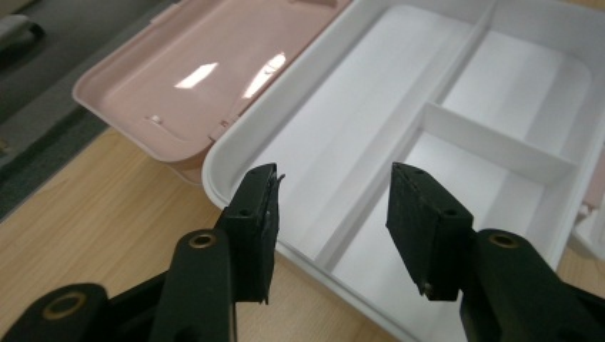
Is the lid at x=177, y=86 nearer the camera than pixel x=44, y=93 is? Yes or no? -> yes
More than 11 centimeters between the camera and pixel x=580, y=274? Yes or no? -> yes
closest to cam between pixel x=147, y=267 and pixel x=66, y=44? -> Pixel x=147, y=267, by the look of it.
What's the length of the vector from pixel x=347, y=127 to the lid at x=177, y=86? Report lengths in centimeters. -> approx 14.9 centimeters
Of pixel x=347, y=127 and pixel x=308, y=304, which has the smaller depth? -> Pixel x=347, y=127 is nearer.
